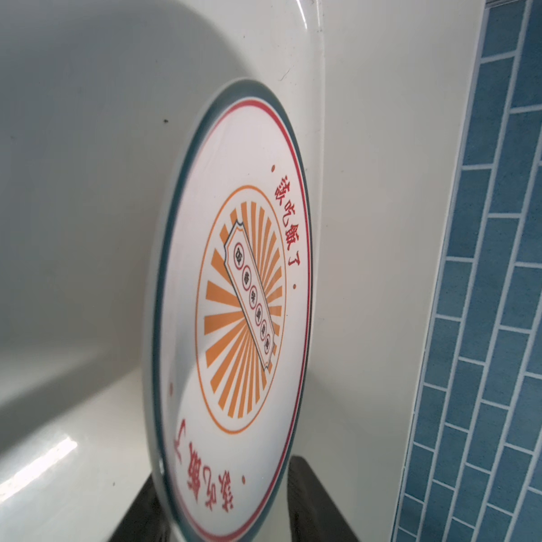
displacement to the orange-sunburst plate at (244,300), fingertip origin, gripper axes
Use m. 0.008 m right, 0.025 m up, 0.059 m forward
